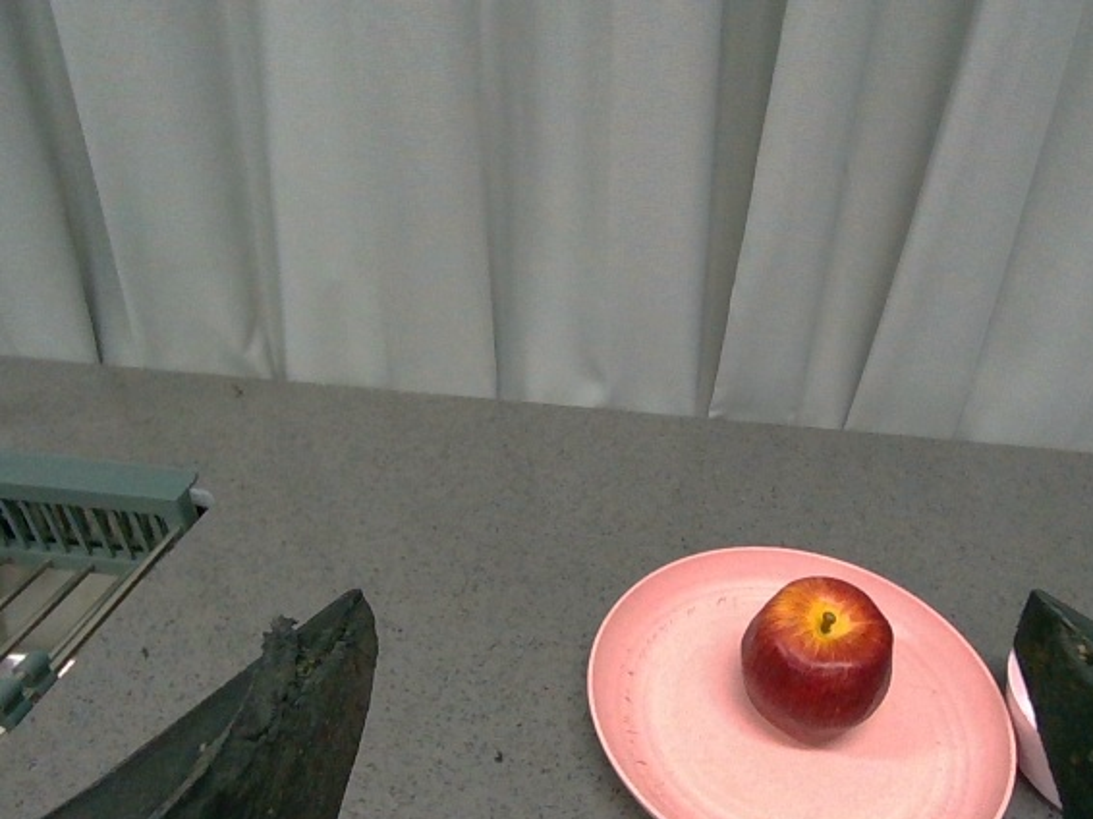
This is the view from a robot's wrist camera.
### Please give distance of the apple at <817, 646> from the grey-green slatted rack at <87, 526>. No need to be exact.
approx. 58 cm

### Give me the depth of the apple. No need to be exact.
approx. 39 cm

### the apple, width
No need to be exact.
approx. 8 cm

